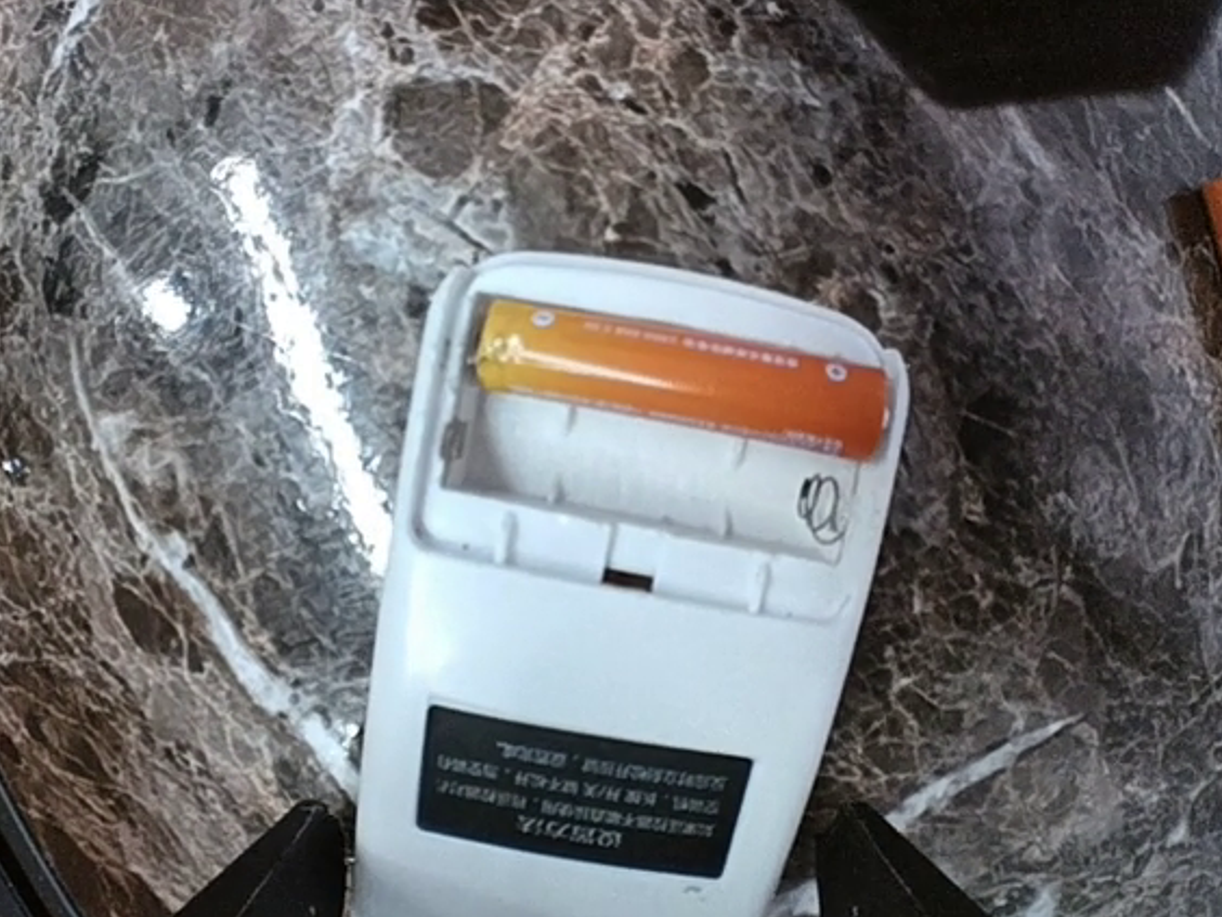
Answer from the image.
The actual length of the battery seen at (720, 382) is close to 4.4 cm.
The camera is separated from the battery seen at (720, 382) by 7.4 cm.
